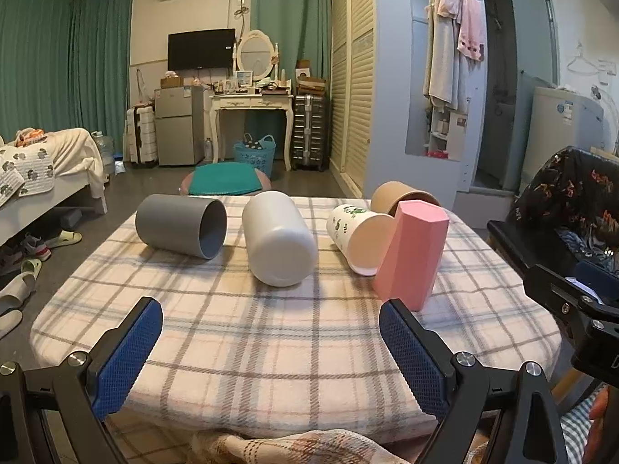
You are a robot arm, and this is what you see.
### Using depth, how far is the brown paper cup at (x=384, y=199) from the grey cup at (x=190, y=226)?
23.9 centimeters

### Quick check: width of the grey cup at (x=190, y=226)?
6.4 centimeters

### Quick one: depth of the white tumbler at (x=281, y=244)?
25.5 centimeters

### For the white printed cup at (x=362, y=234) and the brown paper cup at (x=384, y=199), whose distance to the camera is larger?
the brown paper cup

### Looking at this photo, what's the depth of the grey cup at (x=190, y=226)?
29.3 centimeters

